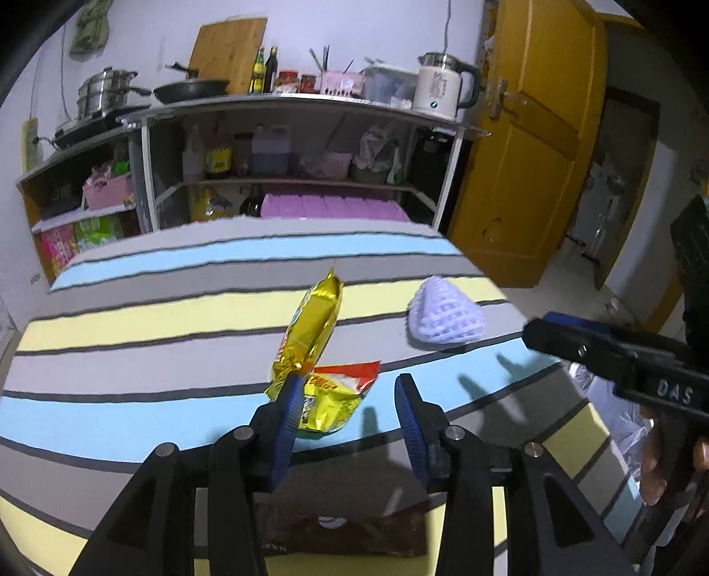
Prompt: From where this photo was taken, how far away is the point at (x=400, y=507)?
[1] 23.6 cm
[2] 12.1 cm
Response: 2

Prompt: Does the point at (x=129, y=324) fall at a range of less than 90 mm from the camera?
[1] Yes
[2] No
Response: 2

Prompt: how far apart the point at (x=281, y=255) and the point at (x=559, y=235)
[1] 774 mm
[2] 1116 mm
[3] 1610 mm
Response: 3

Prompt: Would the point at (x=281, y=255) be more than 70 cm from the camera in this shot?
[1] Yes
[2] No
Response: 2

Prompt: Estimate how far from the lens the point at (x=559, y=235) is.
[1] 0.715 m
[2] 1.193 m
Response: 2

